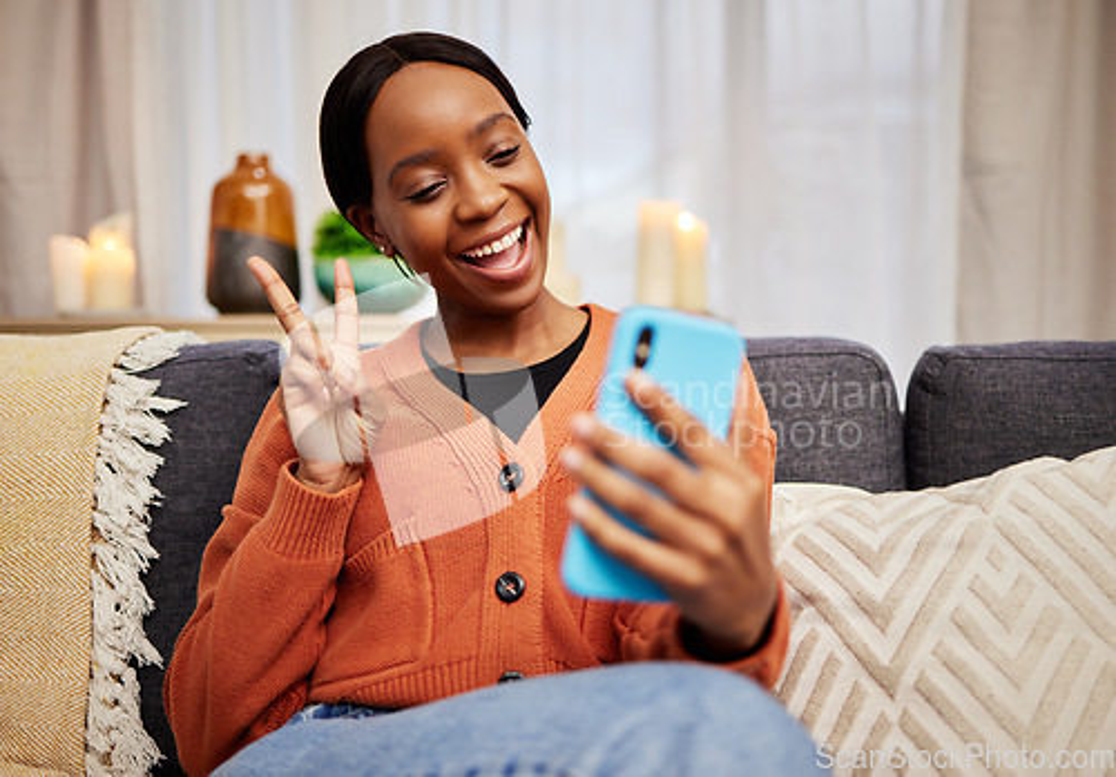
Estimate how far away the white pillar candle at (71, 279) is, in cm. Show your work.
Edge pixels: (68, 235), (68, 313)
Real span ≈ 15.2 cm
Apparent span = 313 − 235 = 78 px
Focal length ≈ 940 px
Distance from the camera = focal length × real span ÷ apparent span = 940 × 15.2 ÷ 78 = 183.2 cm
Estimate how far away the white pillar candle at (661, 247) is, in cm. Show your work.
Edge pixels: (660, 200), (653, 305)
Real span ≈ 20.3 cm
Apparent span = √((660 − 653)² + (305 − 200)²) = 105 px
Distance from the camera = focal length × real span ÷ apparent span = 940 × 20.3 ÷ 105 = 181.7 cm
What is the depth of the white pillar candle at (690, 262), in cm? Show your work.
Edge pixels: (691, 213), (692, 312)
Real span ≈ 18.5 cm
Apparent span = √((692 − 691)² + (312 − 213)²) = 99 px
Distance from the camera = focal length × real span ÷ apparent span = 940 × 18.5 ÷ 99 = 175.7 cm
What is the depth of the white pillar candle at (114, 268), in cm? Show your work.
Edge pixels: (105, 223), (105, 313)
Real span ≈ 17.7 cm
Apparent span = 313 − 223 = 90 px
Distance from the camera = focal length × real span ÷ apparent span = 940 × 17.7 ÷ 90 = 184.9 cm
